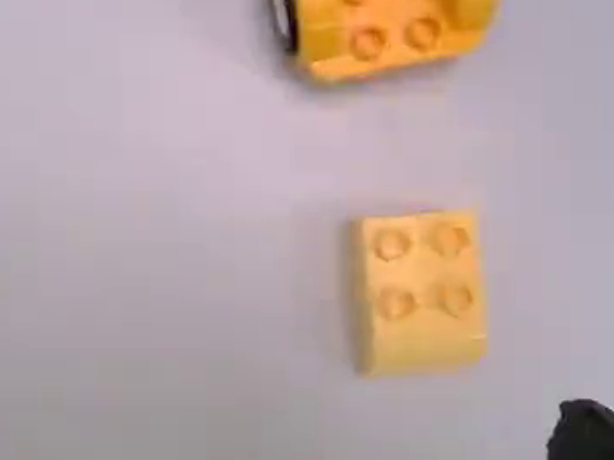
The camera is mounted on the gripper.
Should the robot move its gripper left or right to line up with the pale yellow studded block near (422, 308)?
(A) right (B) left
(A) right
If the gripper moves 200 millimeters straight forward, do its fingertips undershoot the position level with the pale yellow studded block near (422, 308)?
(A) No (B) Yes
(A) No
